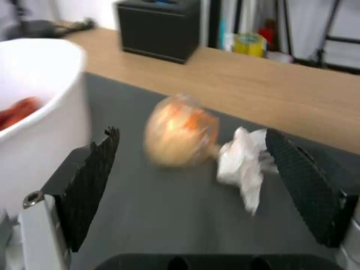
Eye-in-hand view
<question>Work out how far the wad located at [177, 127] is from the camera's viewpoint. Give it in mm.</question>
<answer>That's 228 millimetres.</answer>
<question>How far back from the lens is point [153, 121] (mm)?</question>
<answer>I'd say 239 millimetres.</answer>
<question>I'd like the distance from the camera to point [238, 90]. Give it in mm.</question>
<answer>Point [238, 90] sits about 365 millimetres away.</answer>
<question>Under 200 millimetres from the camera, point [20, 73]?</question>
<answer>no</answer>
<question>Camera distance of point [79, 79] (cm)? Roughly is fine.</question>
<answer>Maybe 22 centimetres.</answer>
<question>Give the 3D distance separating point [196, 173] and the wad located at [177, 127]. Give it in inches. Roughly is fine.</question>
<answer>They're about 2 inches apart.</answer>
